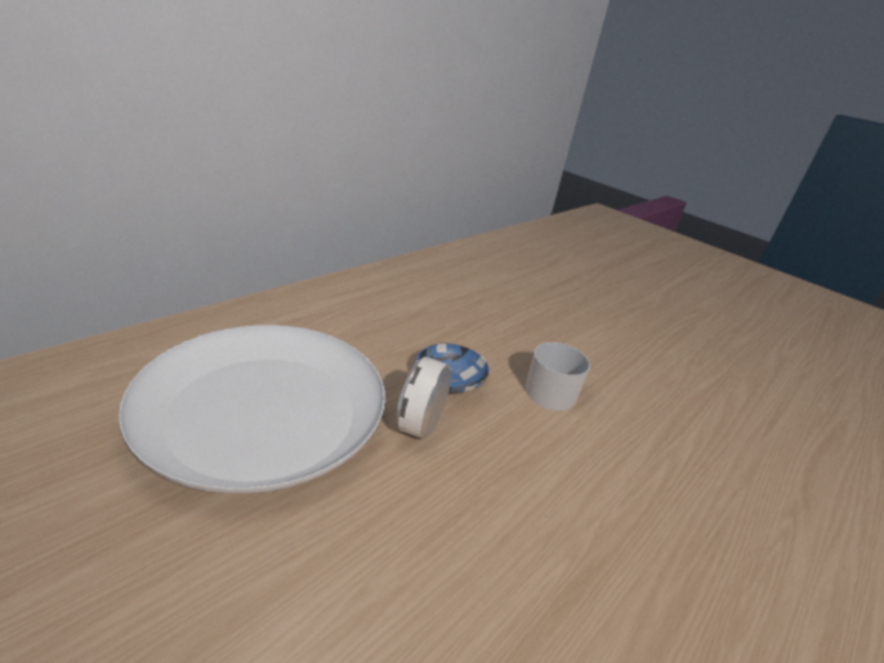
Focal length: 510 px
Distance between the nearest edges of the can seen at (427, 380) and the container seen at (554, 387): 11.9 cm
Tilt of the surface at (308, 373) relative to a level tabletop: 1 degree
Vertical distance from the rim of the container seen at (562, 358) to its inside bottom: 5.5 cm
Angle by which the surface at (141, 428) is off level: 34 degrees
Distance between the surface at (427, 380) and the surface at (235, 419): 21.3 cm
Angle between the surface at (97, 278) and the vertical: 0 degrees
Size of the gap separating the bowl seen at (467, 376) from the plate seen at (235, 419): 5.3 cm
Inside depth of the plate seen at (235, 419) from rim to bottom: 3.0 cm
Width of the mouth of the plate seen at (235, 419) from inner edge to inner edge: 26.1 cm
